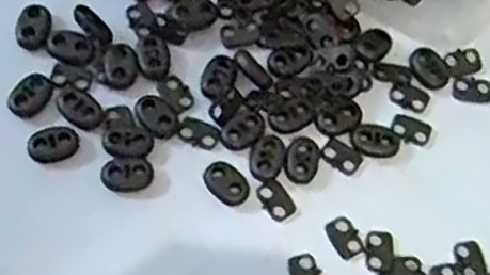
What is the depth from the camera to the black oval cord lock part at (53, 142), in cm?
33.5
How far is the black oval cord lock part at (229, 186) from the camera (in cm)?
33.6
